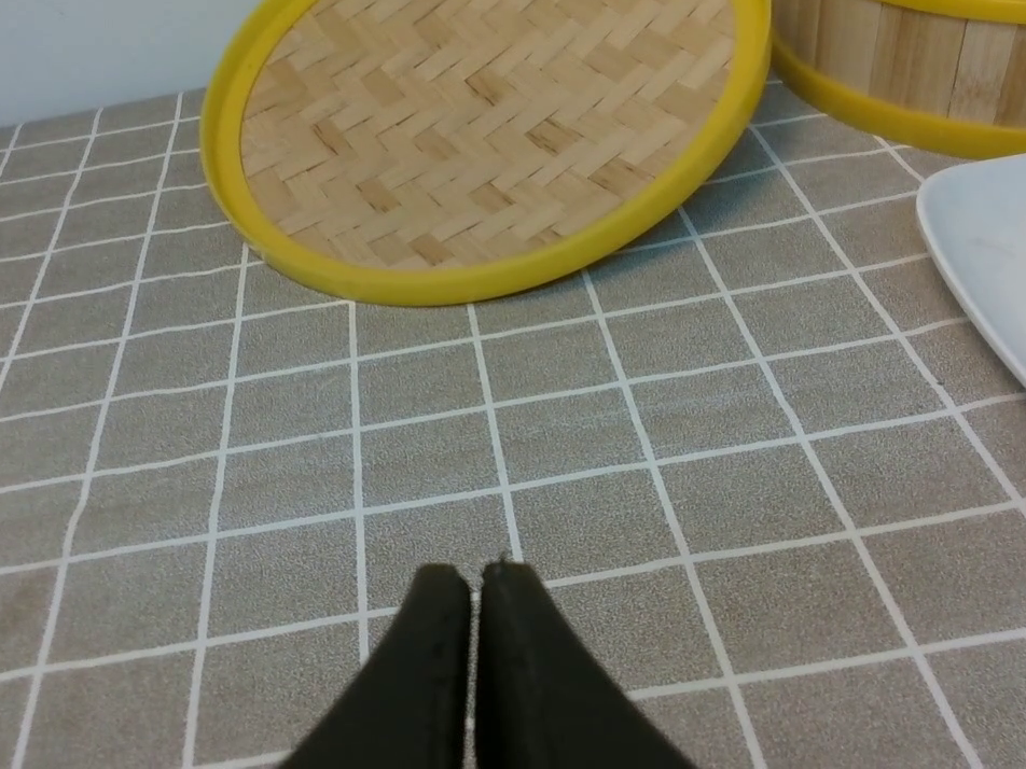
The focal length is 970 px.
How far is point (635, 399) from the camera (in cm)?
33.1
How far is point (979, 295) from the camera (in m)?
0.328
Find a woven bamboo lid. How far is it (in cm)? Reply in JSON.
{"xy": [490, 133], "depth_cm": 44.9}
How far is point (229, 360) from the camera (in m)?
0.378
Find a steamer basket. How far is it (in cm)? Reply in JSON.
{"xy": [921, 59], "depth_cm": 39.9}
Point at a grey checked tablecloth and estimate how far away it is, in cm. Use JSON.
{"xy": [82, 423], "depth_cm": 36.2}
